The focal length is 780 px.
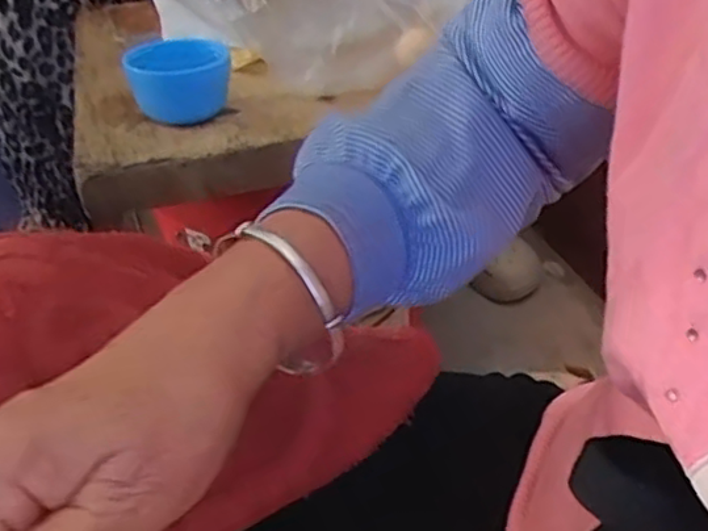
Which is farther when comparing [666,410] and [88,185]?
[88,185]

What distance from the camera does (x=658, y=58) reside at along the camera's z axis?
0.22 m

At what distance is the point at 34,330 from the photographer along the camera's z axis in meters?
0.33

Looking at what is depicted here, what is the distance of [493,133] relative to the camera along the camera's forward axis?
0.34 meters

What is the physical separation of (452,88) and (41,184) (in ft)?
2.41

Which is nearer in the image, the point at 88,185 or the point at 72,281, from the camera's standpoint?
the point at 72,281

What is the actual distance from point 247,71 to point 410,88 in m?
0.38

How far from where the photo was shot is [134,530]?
225mm

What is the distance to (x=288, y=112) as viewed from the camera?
62.0cm

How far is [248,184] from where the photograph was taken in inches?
22.92

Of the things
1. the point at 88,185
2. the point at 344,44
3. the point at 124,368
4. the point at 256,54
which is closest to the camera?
the point at 124,368

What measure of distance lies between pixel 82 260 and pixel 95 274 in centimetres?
1.0

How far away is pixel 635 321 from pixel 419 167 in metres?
0.12

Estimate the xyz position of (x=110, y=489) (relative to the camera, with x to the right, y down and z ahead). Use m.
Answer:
(-0.070, 0.064, 0.224)

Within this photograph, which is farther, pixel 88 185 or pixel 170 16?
pixel 170 16

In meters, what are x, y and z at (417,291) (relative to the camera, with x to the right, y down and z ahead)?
(0.028, 0.011, 0.342)

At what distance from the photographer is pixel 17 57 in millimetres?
879

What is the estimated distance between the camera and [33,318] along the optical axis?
326 mm

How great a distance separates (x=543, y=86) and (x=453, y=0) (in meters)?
0.39

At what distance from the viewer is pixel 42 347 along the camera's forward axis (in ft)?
1.06

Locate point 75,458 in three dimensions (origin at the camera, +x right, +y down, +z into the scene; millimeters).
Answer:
(-80, 55, 224)

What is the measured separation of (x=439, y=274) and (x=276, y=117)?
30.9 centimetres

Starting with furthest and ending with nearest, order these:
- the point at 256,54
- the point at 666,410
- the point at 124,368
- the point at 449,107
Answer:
1. the point at 256,54
2. the point at 449,107
3. the point at 124,368
4. the point at 666,410
